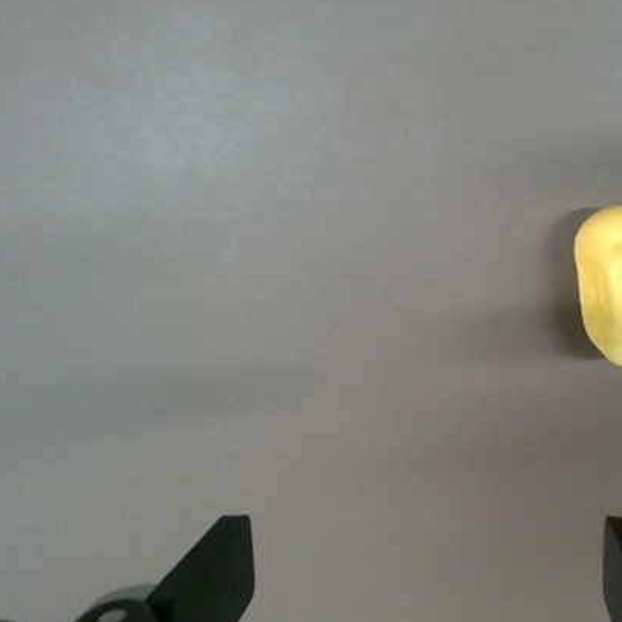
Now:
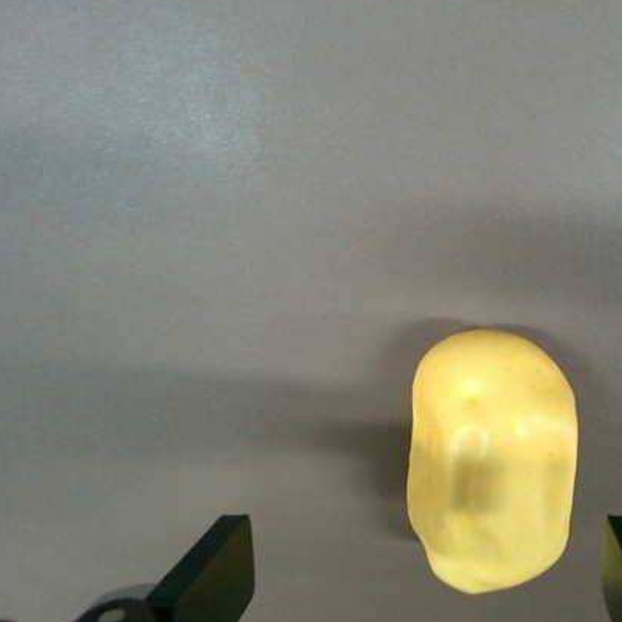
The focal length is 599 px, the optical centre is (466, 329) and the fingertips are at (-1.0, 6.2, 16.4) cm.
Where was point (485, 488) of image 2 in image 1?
out of view
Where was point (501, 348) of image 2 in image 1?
out of view
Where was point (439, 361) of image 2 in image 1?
[590, 228]
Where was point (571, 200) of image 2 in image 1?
out of view
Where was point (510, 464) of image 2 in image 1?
out of view
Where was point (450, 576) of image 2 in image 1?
out of view
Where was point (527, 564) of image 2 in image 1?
out of view
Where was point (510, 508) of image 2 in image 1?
out of view
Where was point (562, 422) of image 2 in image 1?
out of view
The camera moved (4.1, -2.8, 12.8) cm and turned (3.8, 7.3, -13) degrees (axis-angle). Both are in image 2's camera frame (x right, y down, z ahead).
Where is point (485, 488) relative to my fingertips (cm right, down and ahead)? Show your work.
Same point in image 1: out of view, so can't triangulate
Estimated depth: about 17.3 cm
Right of the camera = (x - centre x) * depth / focal length = (485 - 466) * 17.3 / 599 = 0.5 cm
Down from the camera = (y - centre y) * depth / focal length = (488 - 329) * 17.3 / 599 = 4.6 cm
From the fingertips = (right, down, depth) - fingertips = (0.5, 4.6, 17.3) - (-1.0, 6.2, 16.4) = (1.5, -1.6, 0.9) cm
Is that point where the fingertips would close? maybe
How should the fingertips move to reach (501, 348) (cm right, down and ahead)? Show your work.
Same point in image 1: out of view, so can't triangulate
Estimated depth: about 18.7 cm
Right of the camera = (x - centre x) * depth / focal length = (501 - 466) * 18.7 / 599 = 1.1 cm
Down from the camera = (y - centre y) * depth / focal length = (348 - 329) * 18.7 / 599 = 0.6 cm
From the fingertips = (right, down, depth) - fingertips = (1.1, 0.6, 18.7) - (-1.0, 6.2, 16.4) = (2.1, -5.6, 2.3) cm
Is that point where the fingertips would close? no
